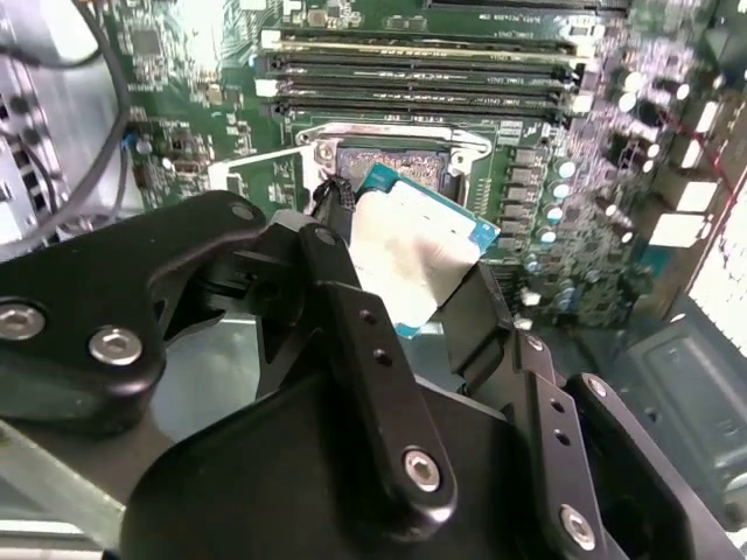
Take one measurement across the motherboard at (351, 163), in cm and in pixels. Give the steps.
True span ≈ 30.2 cm
Endpoints: (134, 163), (706, 163)
Span in the image = 706 − 134 = 572 px
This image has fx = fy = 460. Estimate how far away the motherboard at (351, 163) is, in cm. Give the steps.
Depth = focal length × true span ÷ span in the image = 460 × 30.2 ÷ 572 = 24.3 cm
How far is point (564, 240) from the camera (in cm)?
27.6
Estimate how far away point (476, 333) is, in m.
0.138
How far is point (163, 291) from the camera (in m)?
0.084
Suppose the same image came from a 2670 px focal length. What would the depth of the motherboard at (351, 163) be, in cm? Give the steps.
Depth = focal length × true span ÷ span in the image = 2670 × 30.2 ÷ 572 = 141.0 cm
